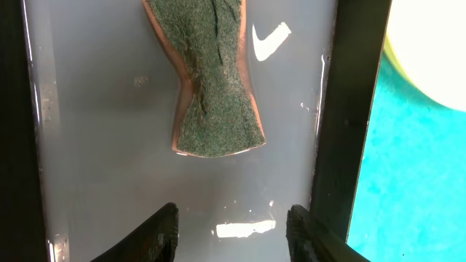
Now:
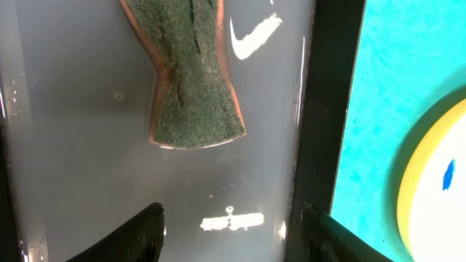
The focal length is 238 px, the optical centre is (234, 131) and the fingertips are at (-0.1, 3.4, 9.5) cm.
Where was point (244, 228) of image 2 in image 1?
[255, 233]
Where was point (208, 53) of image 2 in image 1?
[230, 64]
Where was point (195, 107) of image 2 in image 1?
[217, 117]
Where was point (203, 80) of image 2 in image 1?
[225, 90]
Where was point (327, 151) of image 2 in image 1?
[347, 162]
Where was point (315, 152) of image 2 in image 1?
[334, 162]
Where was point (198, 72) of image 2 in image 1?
[220, 83]
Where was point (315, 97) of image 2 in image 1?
[335, 107]
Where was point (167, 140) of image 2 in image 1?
[190, 148]
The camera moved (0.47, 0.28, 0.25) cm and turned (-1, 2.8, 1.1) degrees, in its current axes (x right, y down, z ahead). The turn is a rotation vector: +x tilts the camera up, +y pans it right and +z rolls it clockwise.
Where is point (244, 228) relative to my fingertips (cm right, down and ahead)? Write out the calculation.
Match in image 1: (255, 233)
Lens distortion: small
Without the rotation = (255, 233) rotated by (1, -2.8, -1.1) degrees = (245, 227)
Parallax in x = 245 - 244 = 1 px, too small to triangulate
Depth ~ 17.1 cm
Right of the camera = (x - centre x) * depth / focal length = (244 - 234) * 17.1 / 238 = 0.7 cm
Down from the camera = (y - centre y) * depth / focal length = (228 - 131) * 17.1 / 238 = 7.0 cm
Offset = (right, down, depth) - fingertips = (0.7, 7.0, 17.1) - (-0.1, 3.4, 9.5) = (0.8, 3.6, 7.6) cm
Between the fingers? no
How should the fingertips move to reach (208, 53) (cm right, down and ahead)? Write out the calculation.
Match in image 1: (230, 64)
Lens distortion: small
Without the rotation = (230, 64) rotated by (1, -2.8, -1.1) degrees = (217, 60)
Parallax in x = 217 - 208 = 9 px, too small to triangulate
Depth ~ 11.7 cm
Right of the camera = (x - centre x) * depth / focal length = (208 - 234) * 11.7 / 238 = -1.3 cm
Down from the camera = (y - centre y) * depth / focal length = (53 - 131) * 11.7 / 238 = -3.8 cm
Offset = (right, down, depth) - fingertips = (-1.3, -3.8, 11.7) - (-0.1, 3.4, 9.5) = (-1.2, -7.2, 2.2) cm
Between the fingers? no
